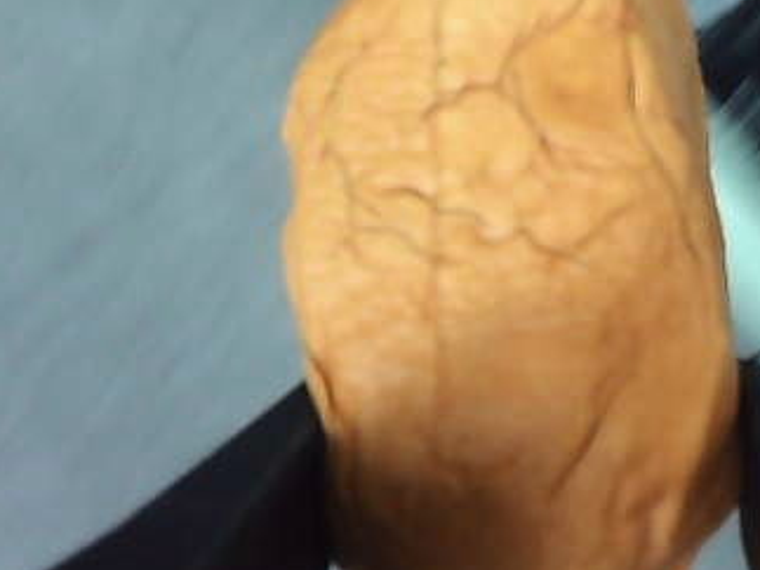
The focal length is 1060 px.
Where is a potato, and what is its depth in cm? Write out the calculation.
Position in the image: (511, 290)
Edges: (294, 316), (723, 261)
Span in the image = sqrt((723 - 294)**2 + (316 - 261)**2) = 433 px
Real span ~ 4.2 cm
Depth = focal length * real span / span in the image = 1060 * 4.2 / 433 = 10.3 cm
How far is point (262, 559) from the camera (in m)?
0.092
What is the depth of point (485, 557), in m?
0.097
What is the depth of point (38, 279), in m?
0.304
